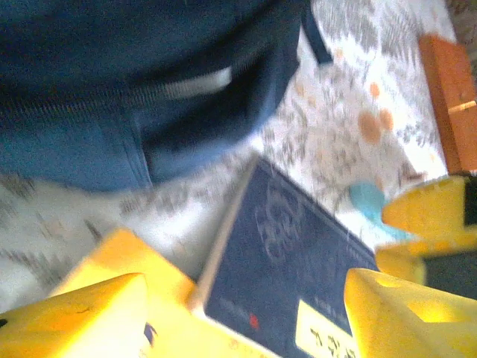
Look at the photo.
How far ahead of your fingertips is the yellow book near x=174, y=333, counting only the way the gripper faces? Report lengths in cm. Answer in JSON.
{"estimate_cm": 4.1}
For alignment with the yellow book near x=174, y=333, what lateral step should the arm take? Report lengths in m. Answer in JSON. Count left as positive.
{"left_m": 0.040}
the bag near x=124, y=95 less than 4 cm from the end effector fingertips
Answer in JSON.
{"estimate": false}
